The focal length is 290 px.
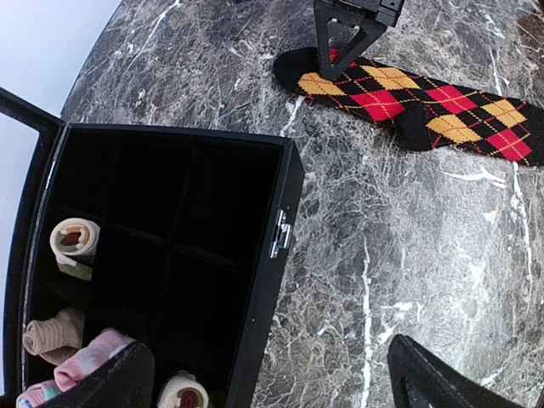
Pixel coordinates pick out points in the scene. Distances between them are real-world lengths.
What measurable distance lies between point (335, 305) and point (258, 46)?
11.25 inches

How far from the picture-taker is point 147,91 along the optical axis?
331 millimetres

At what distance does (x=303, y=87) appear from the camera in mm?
273

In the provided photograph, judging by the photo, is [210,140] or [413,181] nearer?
[210,140]

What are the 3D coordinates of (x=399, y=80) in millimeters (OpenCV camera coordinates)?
(136, -125, 254)

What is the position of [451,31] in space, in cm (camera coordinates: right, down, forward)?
(22.0, -20.4, 25.3)

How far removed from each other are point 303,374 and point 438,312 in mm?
129

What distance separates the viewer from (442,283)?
0.701 ft

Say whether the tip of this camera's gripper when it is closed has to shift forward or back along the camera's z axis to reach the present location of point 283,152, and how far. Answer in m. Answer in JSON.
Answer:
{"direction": "forward", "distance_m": 0.097}

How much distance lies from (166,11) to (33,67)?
23.1cm

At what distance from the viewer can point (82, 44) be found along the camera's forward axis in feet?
1.289

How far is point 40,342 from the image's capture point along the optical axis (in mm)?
196

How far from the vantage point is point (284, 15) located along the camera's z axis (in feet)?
1.006

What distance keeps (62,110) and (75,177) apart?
0.720ft

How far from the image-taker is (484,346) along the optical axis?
19.0 centimetres

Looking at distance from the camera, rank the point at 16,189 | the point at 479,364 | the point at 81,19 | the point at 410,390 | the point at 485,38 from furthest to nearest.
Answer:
the point at 81,19 → the point at 16,189 → the point at 485,38 → the point at 479,364 → the point at 410,390

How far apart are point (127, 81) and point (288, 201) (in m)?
0.299

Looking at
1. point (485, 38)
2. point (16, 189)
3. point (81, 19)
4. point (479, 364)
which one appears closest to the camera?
point (479, 364)

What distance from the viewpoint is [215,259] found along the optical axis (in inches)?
8.61

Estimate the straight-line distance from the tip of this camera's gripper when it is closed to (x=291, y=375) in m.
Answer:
0.168

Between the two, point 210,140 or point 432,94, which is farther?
point 432,94

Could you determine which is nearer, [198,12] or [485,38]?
[485,38]

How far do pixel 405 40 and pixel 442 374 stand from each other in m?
0.325

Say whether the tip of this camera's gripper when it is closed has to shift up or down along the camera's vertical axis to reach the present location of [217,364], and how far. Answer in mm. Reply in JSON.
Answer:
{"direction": "down", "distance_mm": 72}

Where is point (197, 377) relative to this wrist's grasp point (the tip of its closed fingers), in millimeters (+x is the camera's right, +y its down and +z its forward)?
(-55, 82, 106)

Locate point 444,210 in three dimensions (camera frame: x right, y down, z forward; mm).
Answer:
(159, 5, 225)

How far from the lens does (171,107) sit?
315 mm
